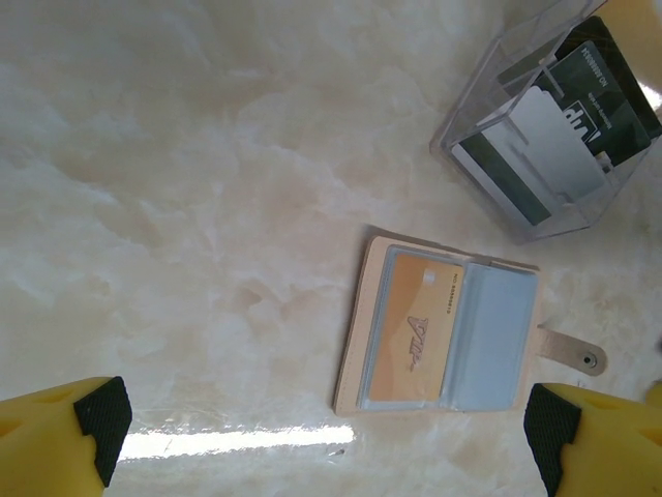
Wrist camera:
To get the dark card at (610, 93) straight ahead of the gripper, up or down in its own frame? up
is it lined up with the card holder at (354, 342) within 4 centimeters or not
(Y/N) N
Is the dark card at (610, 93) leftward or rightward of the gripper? right
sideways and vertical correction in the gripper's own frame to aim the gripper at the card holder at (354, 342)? right: 1 inch, down: 3 inches
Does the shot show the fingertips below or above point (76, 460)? above
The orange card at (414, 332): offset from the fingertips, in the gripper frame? right: 2 inches, down: 3 inches, forward: 5 inches
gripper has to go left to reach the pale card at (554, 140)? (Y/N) N
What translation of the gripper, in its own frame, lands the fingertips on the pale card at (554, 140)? right: 5 inches, up: 1 inch, forward: 7 inches
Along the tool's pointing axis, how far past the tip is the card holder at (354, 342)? 4 inches
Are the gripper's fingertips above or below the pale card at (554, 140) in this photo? below
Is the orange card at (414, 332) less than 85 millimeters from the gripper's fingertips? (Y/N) N
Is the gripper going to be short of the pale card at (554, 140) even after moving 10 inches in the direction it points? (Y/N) N
